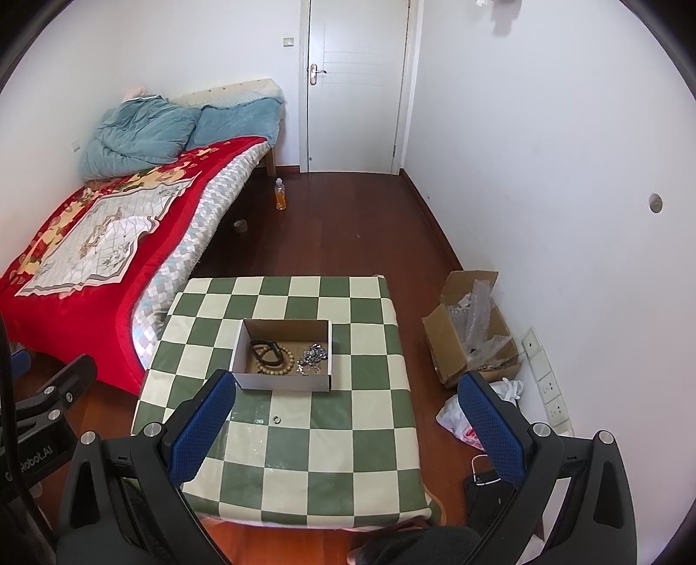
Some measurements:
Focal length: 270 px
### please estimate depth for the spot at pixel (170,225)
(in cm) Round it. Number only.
81

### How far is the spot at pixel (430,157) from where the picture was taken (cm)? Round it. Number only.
168

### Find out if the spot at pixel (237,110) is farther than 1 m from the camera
yes

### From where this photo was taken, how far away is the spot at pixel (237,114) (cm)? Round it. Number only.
166

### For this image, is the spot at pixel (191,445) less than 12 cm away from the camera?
yes

